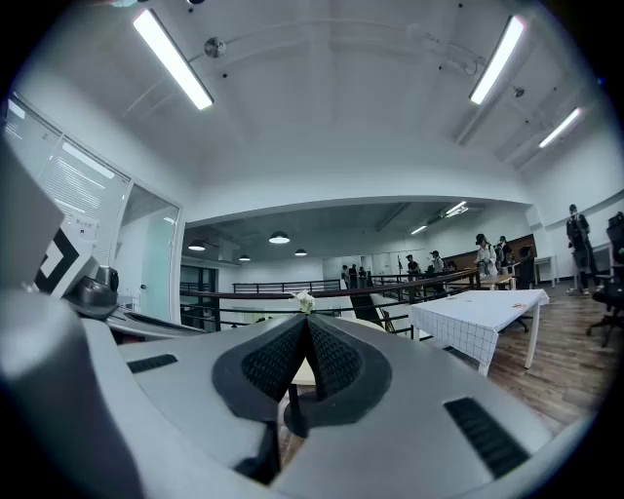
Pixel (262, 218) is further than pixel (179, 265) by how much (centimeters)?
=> 303 cm
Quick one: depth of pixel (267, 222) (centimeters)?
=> 511 cm
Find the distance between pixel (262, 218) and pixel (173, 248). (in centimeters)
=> 328 cm
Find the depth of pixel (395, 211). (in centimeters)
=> 465 cm
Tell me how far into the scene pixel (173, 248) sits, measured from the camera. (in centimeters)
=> 168 cm
